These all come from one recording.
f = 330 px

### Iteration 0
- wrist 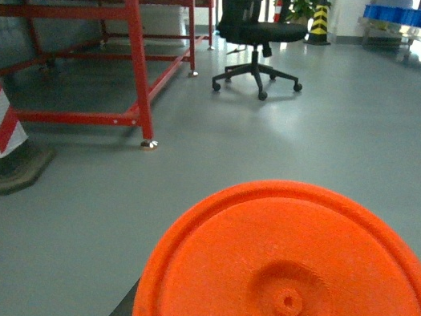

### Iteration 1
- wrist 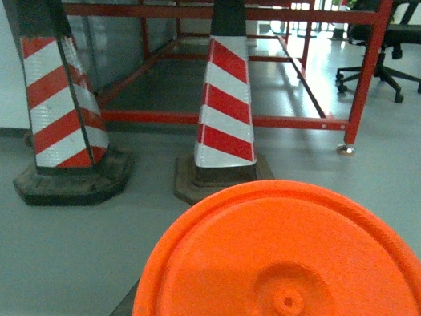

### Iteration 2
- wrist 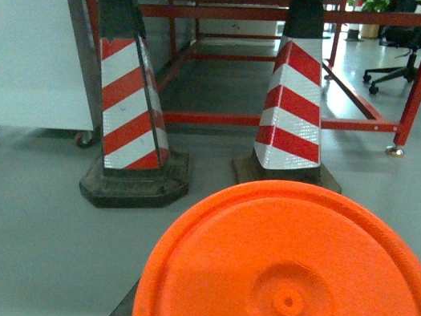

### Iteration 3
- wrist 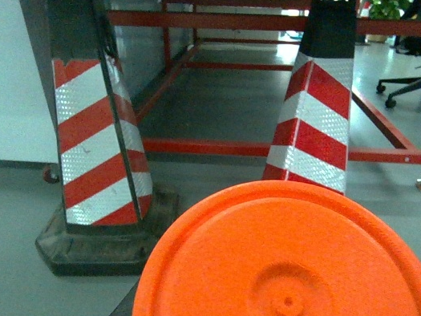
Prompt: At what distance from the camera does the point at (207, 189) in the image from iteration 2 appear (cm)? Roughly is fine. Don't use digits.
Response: one hundred eighteen centimetres

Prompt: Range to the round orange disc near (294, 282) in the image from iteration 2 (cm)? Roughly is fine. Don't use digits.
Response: seven centimetres

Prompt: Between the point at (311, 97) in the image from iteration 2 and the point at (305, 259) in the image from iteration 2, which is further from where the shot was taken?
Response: the point at (311, 97) in the image from iteration 2

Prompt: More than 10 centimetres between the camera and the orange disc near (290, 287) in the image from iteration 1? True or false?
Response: false

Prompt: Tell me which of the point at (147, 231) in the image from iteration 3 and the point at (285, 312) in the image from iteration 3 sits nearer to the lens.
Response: the point at (285, 312) in the image from iteration 3

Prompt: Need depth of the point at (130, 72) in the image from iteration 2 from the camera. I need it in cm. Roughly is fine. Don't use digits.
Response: ninety-eight centimetres

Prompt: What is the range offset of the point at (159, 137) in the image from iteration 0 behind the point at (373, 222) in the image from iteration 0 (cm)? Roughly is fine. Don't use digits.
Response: one hundred fifty-six centimetres

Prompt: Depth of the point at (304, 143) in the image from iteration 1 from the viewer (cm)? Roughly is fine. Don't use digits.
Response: one hundred fifty-three centimetres

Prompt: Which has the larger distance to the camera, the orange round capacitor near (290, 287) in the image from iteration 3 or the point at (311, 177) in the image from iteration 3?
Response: the point at (311, 177) in the image from iteration 3

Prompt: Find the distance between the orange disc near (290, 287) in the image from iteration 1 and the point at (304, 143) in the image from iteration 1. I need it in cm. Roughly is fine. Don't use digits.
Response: one hundred fifty-three centimetres

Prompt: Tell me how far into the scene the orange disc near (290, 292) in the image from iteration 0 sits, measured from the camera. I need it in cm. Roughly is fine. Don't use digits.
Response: seven centimetres

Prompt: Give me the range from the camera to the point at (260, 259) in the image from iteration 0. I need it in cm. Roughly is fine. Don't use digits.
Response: seven centimetres

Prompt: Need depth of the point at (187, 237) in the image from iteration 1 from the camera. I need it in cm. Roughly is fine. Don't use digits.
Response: seven centimetres

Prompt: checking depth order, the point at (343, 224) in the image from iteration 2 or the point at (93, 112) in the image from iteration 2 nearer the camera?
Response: the point at (343, 224) in the image from iteration 2

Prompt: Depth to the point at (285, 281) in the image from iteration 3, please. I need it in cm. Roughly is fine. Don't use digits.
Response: seven centimetres

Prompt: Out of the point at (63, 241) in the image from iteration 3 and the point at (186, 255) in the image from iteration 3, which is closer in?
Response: the point at (186, 255) in the image from iteration 3

